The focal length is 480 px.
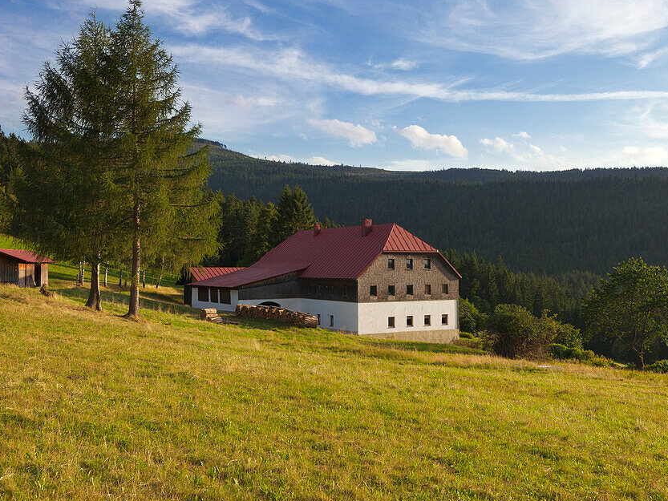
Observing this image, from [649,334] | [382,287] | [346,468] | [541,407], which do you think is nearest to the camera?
[346,468]

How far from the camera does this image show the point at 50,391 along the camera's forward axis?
31.8ft

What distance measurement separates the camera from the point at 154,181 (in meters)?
21.6

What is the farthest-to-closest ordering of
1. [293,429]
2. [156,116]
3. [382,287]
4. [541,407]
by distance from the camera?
[382,287]
[156,116]
[541,407]
[293,429]

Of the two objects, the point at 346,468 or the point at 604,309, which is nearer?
the point at 346,468

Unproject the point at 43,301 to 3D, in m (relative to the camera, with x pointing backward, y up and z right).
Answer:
(-22.59, -2.26, -12.84)

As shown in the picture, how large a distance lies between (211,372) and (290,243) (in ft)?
135

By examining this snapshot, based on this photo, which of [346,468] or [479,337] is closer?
[346,468]

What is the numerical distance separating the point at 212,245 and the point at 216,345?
708cm

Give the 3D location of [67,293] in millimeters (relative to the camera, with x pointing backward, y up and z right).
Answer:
(-32084, -2715, -16793)

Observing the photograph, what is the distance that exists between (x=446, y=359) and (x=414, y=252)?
2107 centimetres

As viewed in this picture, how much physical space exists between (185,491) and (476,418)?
617cm

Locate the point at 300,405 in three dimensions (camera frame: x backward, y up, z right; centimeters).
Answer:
(-1022, -321, -68)

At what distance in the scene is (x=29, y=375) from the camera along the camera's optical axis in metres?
10.6

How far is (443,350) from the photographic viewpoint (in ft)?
107

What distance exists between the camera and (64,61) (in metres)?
21.7

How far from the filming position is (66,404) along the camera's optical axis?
29.8 ft

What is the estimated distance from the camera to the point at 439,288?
43.8 metres

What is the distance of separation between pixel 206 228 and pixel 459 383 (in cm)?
1433

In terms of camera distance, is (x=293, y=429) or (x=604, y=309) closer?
(x=293, y=429)

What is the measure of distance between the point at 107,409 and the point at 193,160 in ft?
52.9

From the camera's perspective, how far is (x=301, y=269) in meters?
45.9

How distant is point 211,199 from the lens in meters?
23.8
